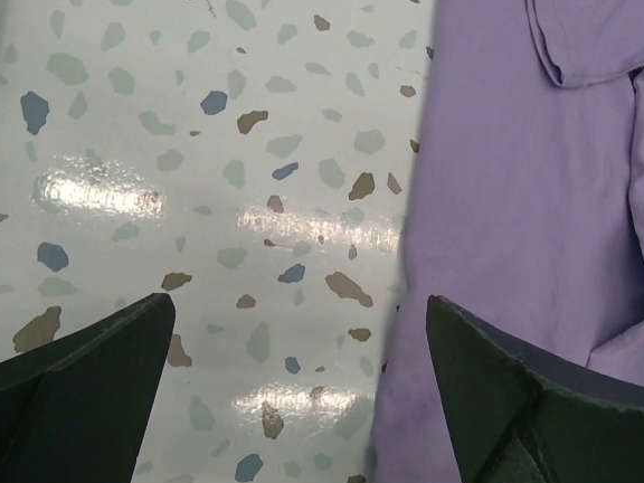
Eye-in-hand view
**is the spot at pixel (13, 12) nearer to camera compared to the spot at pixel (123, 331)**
no

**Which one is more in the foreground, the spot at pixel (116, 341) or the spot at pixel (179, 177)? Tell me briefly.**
The spot at pixel (116, 341), by the look of it.

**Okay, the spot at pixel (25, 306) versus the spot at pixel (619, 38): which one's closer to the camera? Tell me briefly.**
Pretty sure it's the spot at pixel (25, 306).

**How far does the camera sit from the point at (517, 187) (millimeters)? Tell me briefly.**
275 mm, roughly.

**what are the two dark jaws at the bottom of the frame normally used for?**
They're normally used to grip and pick things up.

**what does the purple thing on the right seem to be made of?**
soft woven or knit fabric

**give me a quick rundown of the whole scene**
A piece of purple cloth lies along the right side of a pale, glossy surface speckled with green, blue and brown chips. Bright light reflections show on the left part of the surface. Two dark gripper fingers reach in from the bottom corners.

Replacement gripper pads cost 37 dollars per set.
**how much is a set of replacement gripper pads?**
A set costs 37 dollars.

